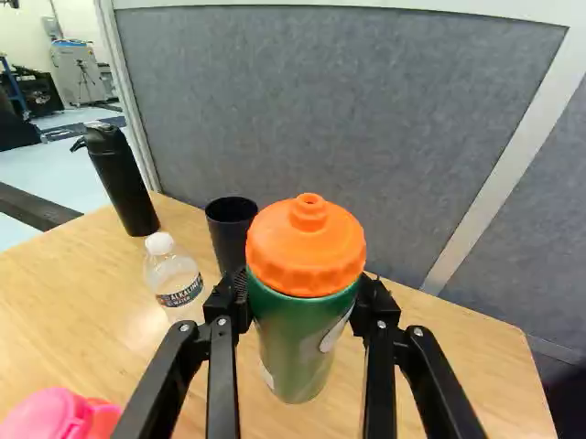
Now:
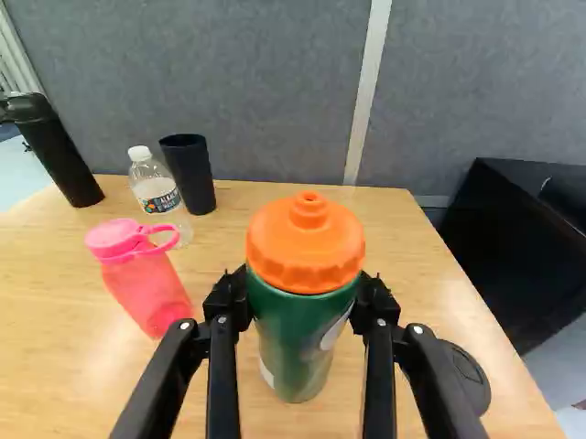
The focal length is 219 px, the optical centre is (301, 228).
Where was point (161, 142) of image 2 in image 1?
[210, 209]
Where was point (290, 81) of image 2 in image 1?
[384, 155]
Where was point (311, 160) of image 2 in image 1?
[386, 247]
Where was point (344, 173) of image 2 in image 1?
[427, 276]
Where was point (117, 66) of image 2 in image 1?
[203, 106]
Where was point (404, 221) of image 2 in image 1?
[508, 406]
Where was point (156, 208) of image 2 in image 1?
[164, 302]
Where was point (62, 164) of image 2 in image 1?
[124, 196]
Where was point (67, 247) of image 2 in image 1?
[94, 288]
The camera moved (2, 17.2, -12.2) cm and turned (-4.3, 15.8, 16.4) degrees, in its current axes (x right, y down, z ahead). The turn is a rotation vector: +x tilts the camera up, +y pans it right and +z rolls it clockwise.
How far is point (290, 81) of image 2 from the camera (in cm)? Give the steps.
Match in image 1: (384, 155)
Lens distortion: small
Corrected for the turn = (384, 155) rotated by (4.3, -15.8, -16.4) degrees = (297, 129)
Parallax in y = 129 − 81 = 48 px
Pixels from centre = 129 − 228 = -99 px
Depth = (focal length × move down − pixels from centre × move ahead) / parallax = (219 × 17.2 − (-99) × (-12.2)) / 48 = (3766.8 − 1207.8) / 48 = 2559 / 48 = 53.3 cm
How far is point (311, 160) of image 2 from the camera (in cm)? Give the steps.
Match in image 1: (386, 247)
Lens distortion: small
Corrected for the turn = (386, 247) rotated by (4.3, -15.8, -16.4) degrees = (322, 215)
Parallax in y = 215 − 160 = 55 px
Pixels from centre = 215 − 228 = -13 px
Depth = (focal length × move down − pixels from centre × move ahead) / parallax = (219 × 17.2 − (-13) × (-12.2)) / 55 = (3766.8 − 158.6) / 55 = 3608.2 / 55 = 65.6 cm
